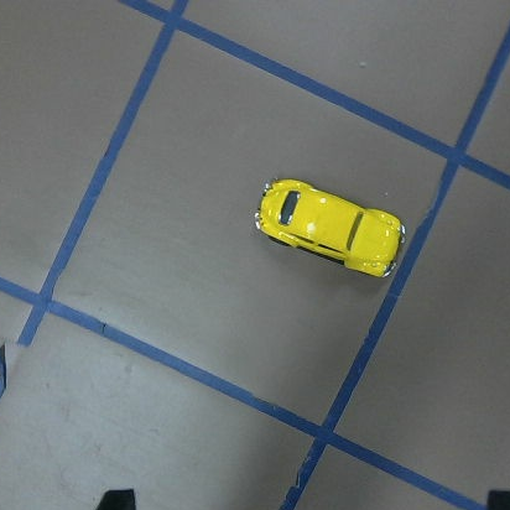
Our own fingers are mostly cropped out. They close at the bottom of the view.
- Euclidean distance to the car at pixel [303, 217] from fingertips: 276 millimeters
